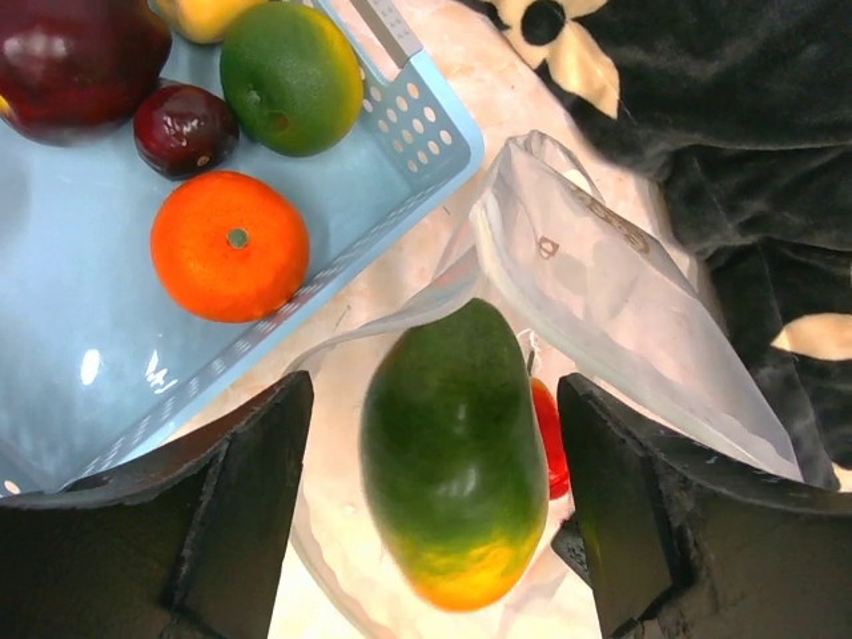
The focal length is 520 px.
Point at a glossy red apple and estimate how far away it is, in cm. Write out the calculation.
Position in the image: (184, 127)
Edges: (160, 172), (208, 91)
Span in pixels = √((208 - 160)² + (172 - 91)²) = 94 px
Actual span ≈ 4.8 cm
Depth = focal length · actual span / span in pixels = 520 · 4.8 / 94 = 26.6 cm
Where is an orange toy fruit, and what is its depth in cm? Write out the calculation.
Position in the image: (229, 240)
Edges: (176, 301), (281, 195)
Span in pixels = √((281 - 176)² + (301 - 195)²) = 149 px
Actual span ≈ 7.4 cm
Depth = focal length · actual span / span in pixels = 520 · 7.4 / 149 = 25.8 cm
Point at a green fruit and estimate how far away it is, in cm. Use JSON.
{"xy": [454, 465], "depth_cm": 13.6}
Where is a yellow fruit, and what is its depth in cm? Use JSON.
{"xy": [203, 20], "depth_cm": 26.4}
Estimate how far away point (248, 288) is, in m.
0.253
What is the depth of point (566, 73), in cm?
37.6
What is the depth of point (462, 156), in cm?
27.5
